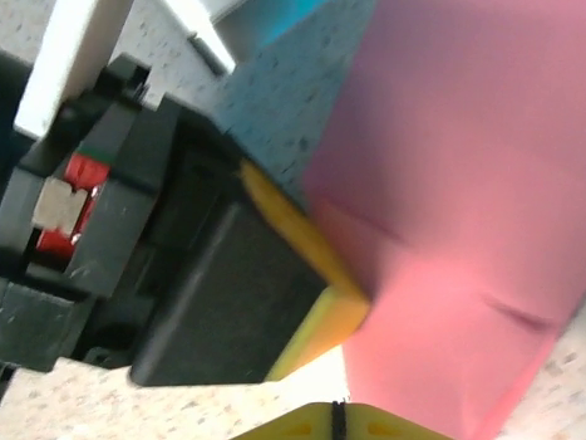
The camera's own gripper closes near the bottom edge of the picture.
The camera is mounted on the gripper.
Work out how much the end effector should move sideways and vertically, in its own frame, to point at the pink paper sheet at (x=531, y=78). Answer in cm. right by 5.4, then up by 5.4
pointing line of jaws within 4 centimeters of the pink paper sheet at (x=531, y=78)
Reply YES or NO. NO
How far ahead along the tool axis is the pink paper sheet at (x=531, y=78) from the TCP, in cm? 7.7
